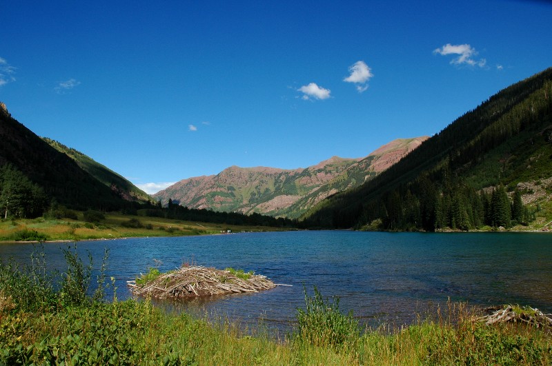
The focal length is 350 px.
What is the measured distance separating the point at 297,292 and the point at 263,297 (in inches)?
131

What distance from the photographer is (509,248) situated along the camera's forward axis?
70.2 metres

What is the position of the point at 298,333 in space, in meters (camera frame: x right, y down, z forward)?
(0.93, 6.27, 14.73)

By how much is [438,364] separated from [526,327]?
9625 mm

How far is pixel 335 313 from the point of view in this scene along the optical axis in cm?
1442

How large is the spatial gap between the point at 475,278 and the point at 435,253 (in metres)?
33.5

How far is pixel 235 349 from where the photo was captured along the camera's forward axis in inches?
454

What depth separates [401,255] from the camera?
65938 mm

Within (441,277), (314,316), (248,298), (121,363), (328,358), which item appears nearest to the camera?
(121,363)

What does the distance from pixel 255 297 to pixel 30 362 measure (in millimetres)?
22550

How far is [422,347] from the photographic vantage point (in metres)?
12.0

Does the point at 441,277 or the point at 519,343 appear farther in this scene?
the point at 441,277

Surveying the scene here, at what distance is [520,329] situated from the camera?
16672 mm

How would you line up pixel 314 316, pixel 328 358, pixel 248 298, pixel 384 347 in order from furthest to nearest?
1. pixel 248 298
2. pixel 314 316
3. pixel 384 347
4. pixel 328 358

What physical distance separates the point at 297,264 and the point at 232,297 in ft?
83.7

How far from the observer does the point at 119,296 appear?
2781 centimetres

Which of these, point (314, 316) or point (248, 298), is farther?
point (248, 298)

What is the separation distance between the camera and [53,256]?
5772 cm

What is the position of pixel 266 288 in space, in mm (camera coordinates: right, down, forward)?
(-846, 9593, 32250)

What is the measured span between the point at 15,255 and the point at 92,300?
4944cm

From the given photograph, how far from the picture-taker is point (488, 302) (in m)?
25.4

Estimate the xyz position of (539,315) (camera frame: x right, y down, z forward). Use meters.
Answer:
(13.48, 6.77, 18.12)
